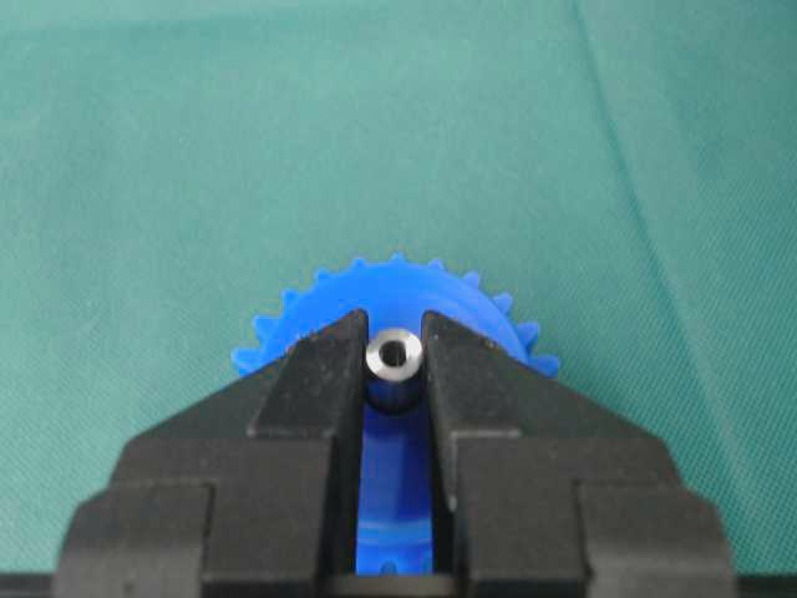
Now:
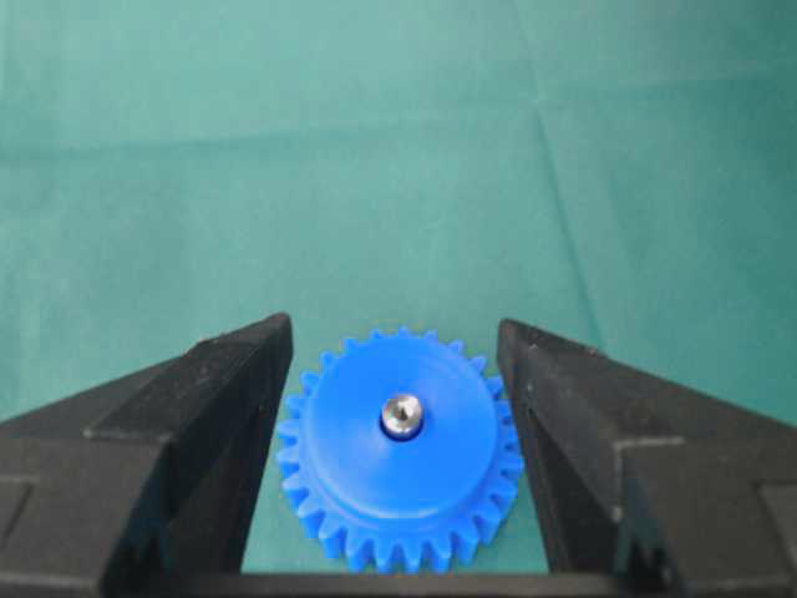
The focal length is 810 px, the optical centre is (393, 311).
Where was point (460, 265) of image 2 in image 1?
[472, 179]
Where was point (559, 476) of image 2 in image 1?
on the gripper
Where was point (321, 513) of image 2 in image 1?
hidden
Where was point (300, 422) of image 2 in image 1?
hidden
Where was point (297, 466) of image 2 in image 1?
hidden
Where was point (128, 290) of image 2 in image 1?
[35, 212]
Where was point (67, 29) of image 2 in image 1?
out of view
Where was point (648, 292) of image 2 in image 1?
[721, 213]
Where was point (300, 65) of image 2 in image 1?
out of view
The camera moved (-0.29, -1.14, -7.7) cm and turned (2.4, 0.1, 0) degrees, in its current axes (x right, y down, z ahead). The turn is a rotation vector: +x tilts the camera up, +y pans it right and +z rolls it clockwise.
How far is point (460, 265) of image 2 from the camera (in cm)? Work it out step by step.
Match in image 1: (472, 179)
Lens distortion: small
Without the rotation = (472, 179) rotated by (-2.4, -0.1, 0) degrees = (470, 214)
Disparity in y = 214 - 265 = -51 px
Pixels from centre = 214 - 311 = -97 px
Depth = (focal length * move down - pixels from centre * move ahead) / disparity = (810 * (-1.14) - (-97) * (-7.7)) / (-51) = (-923.4 - 746.9) / (-51) = -1670.3 / (-51) = 32.8 cm
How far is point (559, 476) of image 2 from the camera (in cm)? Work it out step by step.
Match in image 1: it moves with the camera, so can't triangulate
Estimated depth ~ 12.8 cm
